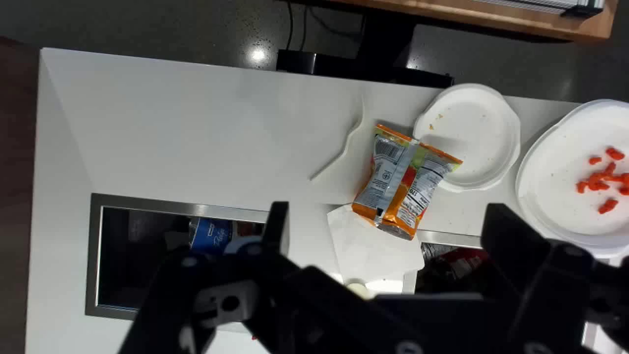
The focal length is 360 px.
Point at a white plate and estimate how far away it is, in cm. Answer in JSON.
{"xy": [468, 123], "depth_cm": 50.8}
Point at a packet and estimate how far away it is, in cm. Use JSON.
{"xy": [411, 166], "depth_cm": 46.8}
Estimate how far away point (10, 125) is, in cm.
77.2
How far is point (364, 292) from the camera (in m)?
0.525
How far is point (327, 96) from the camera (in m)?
0.512
